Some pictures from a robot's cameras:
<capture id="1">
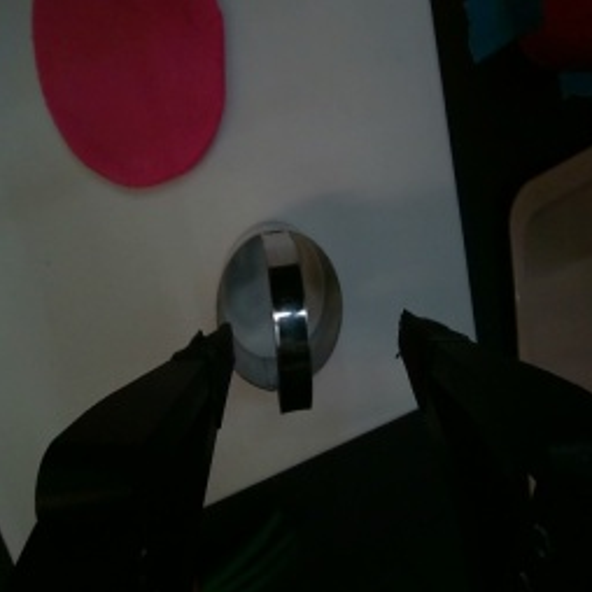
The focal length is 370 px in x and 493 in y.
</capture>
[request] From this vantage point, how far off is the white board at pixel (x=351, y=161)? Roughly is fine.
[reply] Around 20 cm.
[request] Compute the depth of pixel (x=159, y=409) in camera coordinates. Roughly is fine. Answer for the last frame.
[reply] Around 9 cm.
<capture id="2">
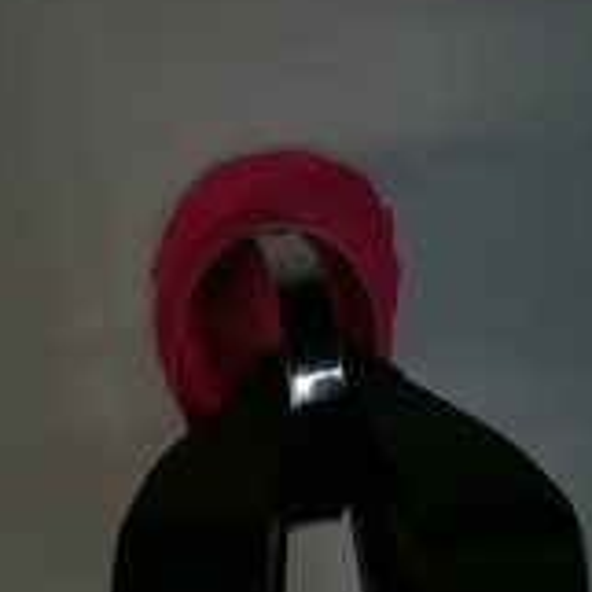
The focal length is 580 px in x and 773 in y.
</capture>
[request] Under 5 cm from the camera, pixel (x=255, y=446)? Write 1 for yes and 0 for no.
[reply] 0
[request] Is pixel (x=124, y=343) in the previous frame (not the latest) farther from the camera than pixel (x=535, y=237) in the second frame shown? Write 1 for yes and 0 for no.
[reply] 0
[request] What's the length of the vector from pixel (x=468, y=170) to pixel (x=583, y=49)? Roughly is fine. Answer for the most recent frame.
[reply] Around 5 cm.
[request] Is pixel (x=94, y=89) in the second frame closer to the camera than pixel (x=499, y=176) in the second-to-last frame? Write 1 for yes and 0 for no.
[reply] 1
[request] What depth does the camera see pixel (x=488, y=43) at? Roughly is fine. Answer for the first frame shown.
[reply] Around 20 cm.
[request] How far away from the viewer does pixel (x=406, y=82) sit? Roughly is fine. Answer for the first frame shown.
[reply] Around 19 cm.
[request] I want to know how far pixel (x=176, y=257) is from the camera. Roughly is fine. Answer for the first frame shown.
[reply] Around 19 cm.
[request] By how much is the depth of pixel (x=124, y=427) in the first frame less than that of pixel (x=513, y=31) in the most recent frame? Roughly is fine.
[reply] 12 cm.
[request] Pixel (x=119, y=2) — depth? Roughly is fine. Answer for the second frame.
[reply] Around 18 cm.
